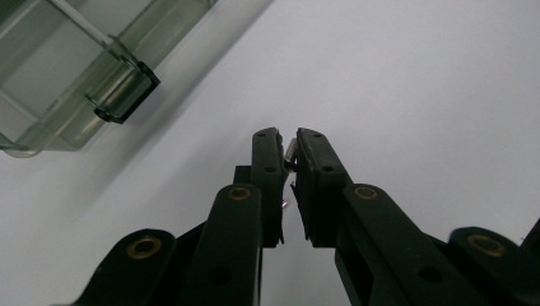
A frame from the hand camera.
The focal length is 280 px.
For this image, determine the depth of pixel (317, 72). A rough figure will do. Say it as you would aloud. fifteen centimetres
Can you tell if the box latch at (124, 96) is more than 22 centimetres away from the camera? no
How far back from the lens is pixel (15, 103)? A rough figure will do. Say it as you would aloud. thirteen centimetres
